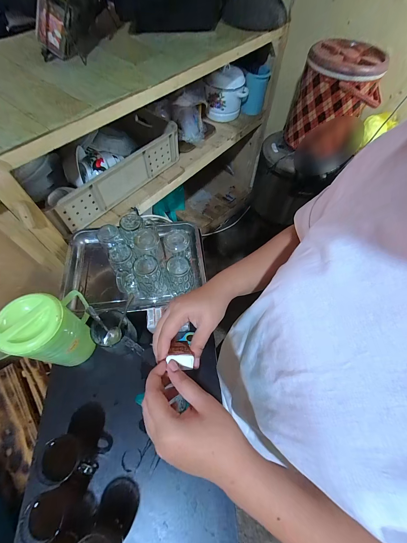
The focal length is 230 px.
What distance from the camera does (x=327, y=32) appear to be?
38.07 inches

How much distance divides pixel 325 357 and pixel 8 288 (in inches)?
32.01

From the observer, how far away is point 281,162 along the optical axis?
1.006 m

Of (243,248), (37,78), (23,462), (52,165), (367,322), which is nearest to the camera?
(367,322)

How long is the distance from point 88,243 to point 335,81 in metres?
1.021

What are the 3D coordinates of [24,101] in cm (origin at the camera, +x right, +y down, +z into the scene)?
(-44.2, -41.9, 56.6)

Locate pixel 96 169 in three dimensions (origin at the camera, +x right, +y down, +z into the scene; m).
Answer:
(-0.350, -0.332, 0.750)

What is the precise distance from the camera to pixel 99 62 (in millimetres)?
689

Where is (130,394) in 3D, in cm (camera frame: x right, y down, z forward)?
(-16.8, 28.4, 53.0)

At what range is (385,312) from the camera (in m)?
0.171

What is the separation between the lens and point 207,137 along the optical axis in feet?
3.415

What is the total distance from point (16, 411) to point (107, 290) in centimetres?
37.6

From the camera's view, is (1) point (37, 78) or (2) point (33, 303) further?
(1) point (37, 78)

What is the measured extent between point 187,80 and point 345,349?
0.883 m

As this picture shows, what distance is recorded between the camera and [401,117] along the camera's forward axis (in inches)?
36.85

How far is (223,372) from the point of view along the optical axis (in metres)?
0.434

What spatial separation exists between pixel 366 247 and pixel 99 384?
58.8cm

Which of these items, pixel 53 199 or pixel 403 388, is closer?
pixel 403 388

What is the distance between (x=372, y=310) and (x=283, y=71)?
1.407 metres

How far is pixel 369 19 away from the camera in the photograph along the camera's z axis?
0.883 meters

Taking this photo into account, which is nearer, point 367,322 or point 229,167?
point 367,322

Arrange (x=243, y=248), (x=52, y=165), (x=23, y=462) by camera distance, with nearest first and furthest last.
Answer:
(x=23, y=462)
(x=52, y=165)
(x=243, y=248)

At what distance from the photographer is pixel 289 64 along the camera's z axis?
43.78 inches
